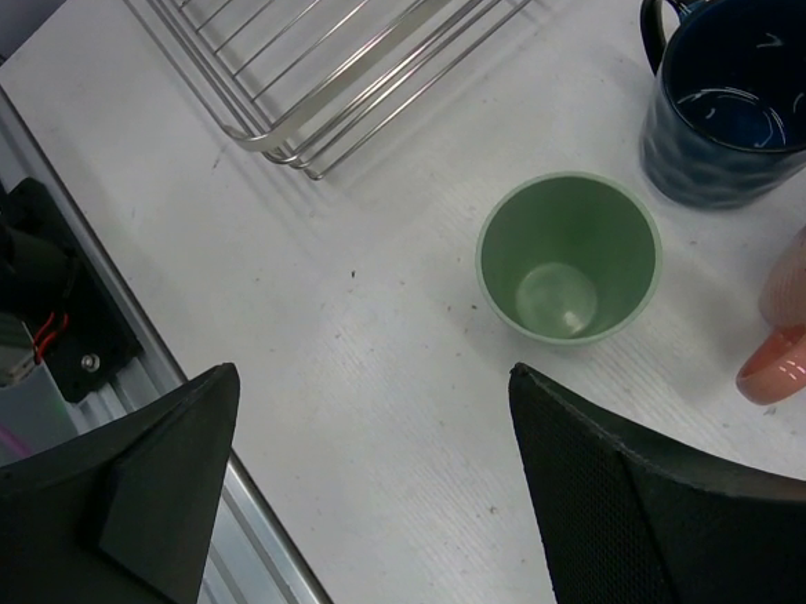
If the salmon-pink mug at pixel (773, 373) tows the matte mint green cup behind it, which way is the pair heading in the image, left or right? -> right
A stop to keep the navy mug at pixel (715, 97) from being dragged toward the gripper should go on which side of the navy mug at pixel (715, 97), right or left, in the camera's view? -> left
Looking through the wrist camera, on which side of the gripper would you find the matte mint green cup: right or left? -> right
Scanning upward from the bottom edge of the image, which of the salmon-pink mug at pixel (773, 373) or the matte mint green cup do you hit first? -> the salmon-pink mug
